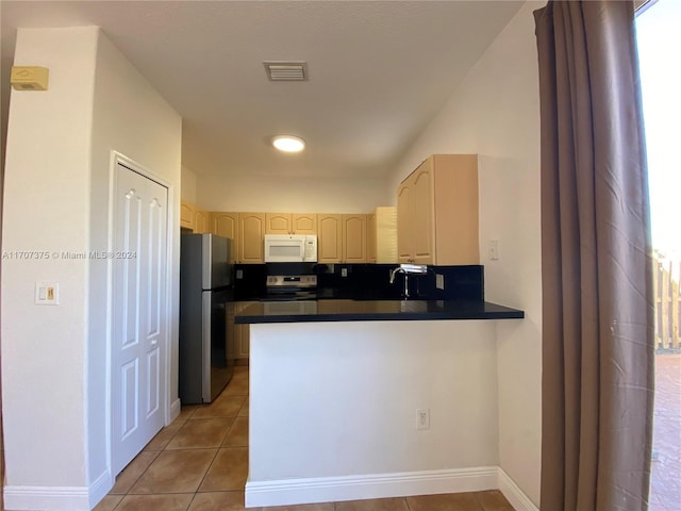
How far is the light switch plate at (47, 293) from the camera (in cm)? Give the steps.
Opposite edges: (35, 293), (59, 293)
Real span ≈ 11.8 cm
Apparent span = 59 - 35 = 24 px
Focal length ≈ 300 px
Depth = focal length · real span / apparent span = 300 · 11.8 / 24 = 147.5 cm
